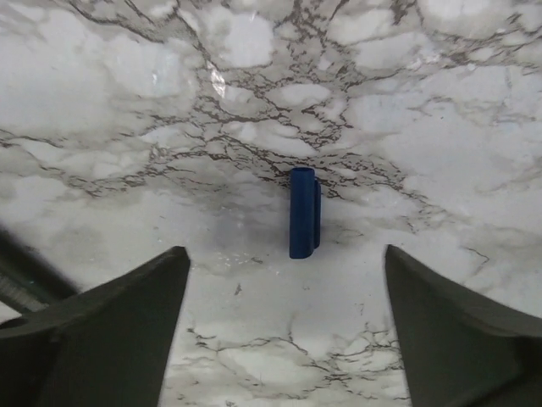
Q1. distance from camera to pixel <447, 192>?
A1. 6.6 in

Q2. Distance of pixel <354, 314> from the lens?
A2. 7.4 in

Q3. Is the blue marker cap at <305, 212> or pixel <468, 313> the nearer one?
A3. pixel <468, 313>

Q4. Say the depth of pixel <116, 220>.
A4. 7.1 in

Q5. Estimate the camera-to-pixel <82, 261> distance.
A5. 7.5 in

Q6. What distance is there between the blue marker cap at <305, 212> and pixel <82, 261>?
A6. 4.5 in

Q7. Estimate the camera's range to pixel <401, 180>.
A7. 6.5 in

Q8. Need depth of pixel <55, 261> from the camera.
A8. 7.5 in

